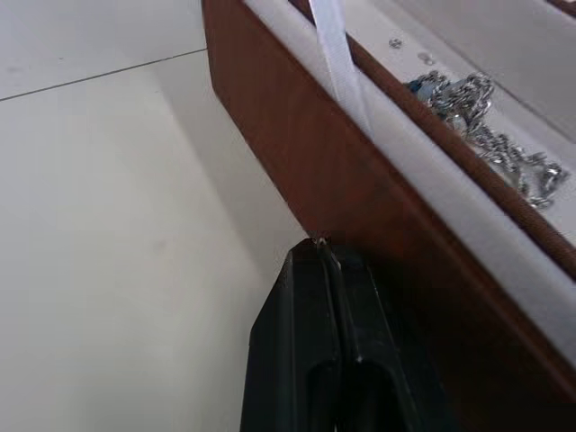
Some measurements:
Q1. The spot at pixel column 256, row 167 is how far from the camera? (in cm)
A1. It's 13.7 cm away.

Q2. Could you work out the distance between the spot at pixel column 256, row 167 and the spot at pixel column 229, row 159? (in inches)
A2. About 0.4 in, straight-line.

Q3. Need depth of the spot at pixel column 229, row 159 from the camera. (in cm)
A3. 13.9 cm from the camera.

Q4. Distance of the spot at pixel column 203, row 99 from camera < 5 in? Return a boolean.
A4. false

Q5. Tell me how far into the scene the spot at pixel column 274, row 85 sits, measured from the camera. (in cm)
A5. Maybe 9.9 cm.

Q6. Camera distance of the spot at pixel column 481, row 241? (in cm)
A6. The spot at pixel column 481, row 241 sits about 6.2 cm away.

